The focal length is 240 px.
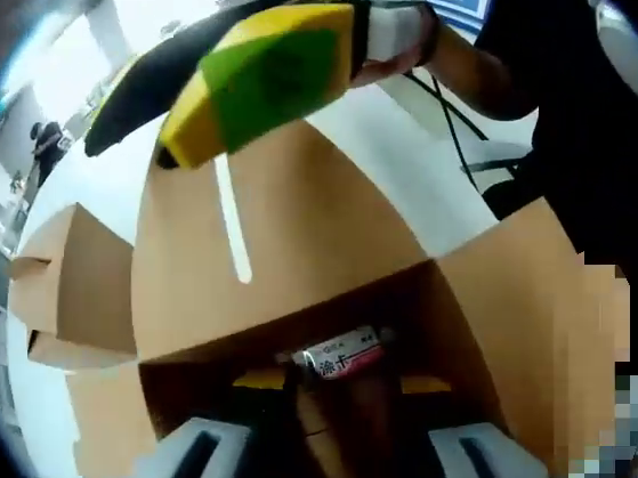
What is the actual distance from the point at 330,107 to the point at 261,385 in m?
0.257

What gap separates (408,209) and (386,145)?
72mm

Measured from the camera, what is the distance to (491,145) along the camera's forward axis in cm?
30.6

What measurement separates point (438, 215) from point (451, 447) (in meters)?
0.151

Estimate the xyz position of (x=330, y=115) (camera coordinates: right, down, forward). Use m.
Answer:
(0.010, -0.129, 0.228)

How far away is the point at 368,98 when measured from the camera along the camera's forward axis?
24.2 centimetres

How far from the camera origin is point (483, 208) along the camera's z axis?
15.9 centimetres

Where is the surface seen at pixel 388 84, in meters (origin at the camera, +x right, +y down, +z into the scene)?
(0.521, -1.242, 1.575)

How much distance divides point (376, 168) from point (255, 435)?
7.41 inches

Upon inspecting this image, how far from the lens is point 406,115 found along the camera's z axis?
221mm

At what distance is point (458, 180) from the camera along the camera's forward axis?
174 mm

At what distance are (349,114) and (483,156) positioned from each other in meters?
0.222

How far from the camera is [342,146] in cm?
20.1

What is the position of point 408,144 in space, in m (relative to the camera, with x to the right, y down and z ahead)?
(0.079, -0.088, 0.198)

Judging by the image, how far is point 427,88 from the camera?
1.500m

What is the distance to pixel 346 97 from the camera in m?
0.246

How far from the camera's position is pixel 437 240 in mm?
150
